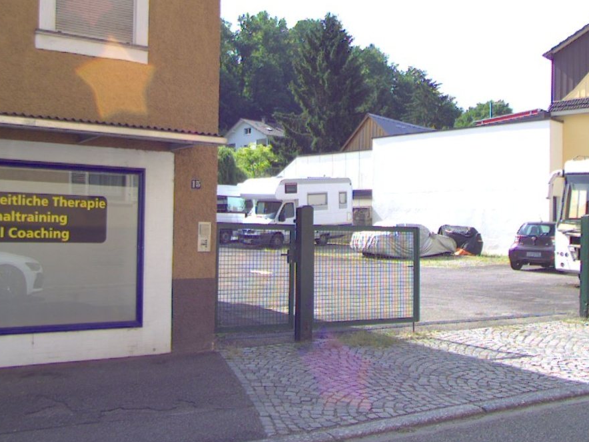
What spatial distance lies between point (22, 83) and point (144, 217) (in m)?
1.88

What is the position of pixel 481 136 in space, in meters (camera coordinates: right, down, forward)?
(7.75, -3.42, 27.98)

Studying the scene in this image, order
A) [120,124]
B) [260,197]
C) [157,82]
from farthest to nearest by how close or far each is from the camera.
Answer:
[260,197]
[157,82]
[120,124]

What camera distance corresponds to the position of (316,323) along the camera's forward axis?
30.6 feet

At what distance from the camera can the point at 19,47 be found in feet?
21.5

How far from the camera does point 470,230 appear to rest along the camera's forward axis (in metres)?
26.4

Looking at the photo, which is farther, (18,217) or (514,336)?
(514,336)

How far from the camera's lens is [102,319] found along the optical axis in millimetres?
7051

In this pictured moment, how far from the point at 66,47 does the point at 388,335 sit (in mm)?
5364

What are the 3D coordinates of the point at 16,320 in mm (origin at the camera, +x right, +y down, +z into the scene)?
(-2867, 983, 6585)

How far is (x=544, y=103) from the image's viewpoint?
89.3 ft

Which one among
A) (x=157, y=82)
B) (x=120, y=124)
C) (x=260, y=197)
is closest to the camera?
(x=120, y=124)

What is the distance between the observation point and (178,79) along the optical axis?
7.57m

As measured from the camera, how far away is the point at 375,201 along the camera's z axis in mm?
31540

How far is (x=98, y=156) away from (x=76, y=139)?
12.0 inches

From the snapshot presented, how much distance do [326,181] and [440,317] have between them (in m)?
19.7

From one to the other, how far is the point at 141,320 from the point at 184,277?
700 millimetres

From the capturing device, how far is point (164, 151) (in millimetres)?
7452

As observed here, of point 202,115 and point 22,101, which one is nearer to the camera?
point 22,101

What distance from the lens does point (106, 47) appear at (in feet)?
23.1

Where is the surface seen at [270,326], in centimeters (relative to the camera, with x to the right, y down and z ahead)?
(-33, 137, 888)

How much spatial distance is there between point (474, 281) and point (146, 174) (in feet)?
33.6

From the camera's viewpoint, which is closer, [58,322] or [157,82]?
[58,322]
